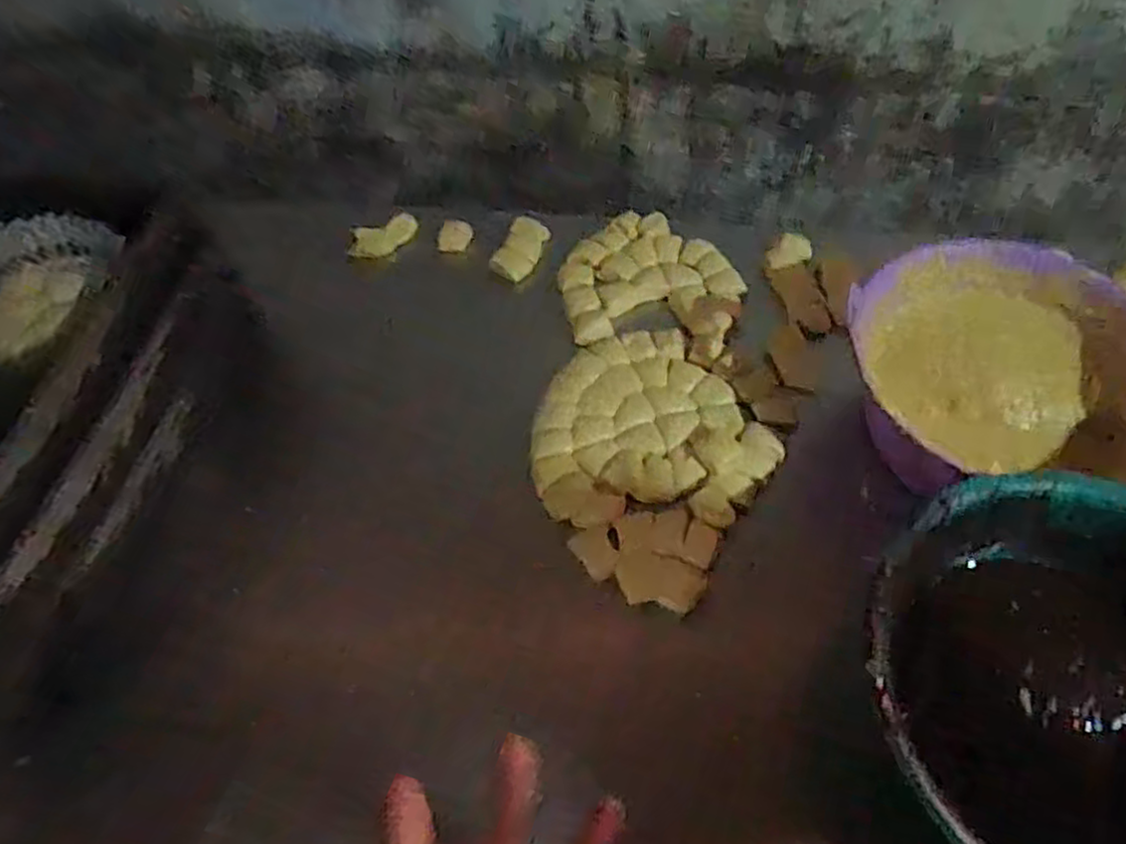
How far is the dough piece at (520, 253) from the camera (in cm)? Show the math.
Endpoints: (538, 220), (503, 278)
Actual size ≈ 7.5 cm
Size in the image = √((538 − 503)² + (278 − 220)²) = 68 px
Focal length ≈ 750 px
Distance from the camera = focal length × actual size ÷ size in the image = 750 × 7.5 ÷ 68 = 82.7 cm
